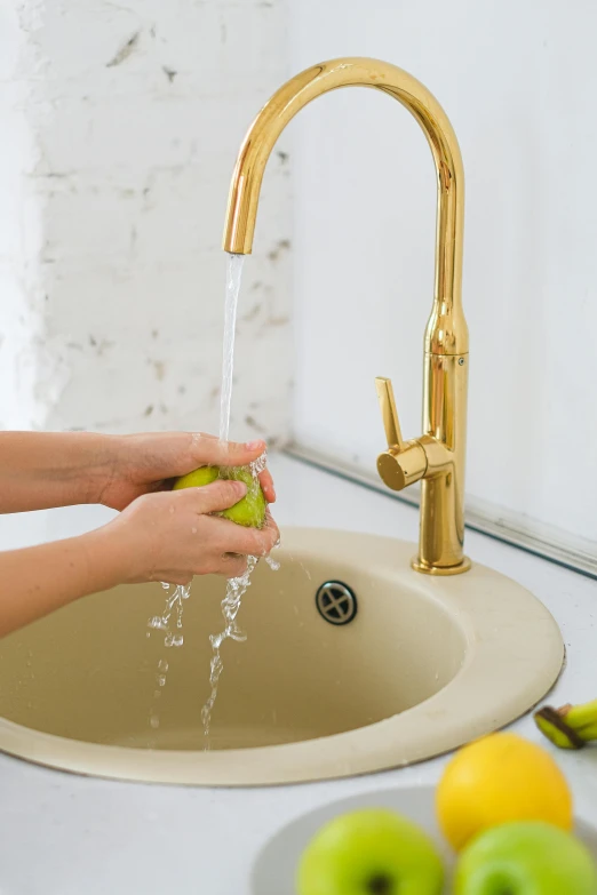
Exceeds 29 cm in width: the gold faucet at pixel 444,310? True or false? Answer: false
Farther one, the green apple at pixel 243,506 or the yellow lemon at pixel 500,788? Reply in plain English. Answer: The green apple sits farther back.
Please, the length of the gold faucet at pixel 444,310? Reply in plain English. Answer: Best guess, 41 cm.
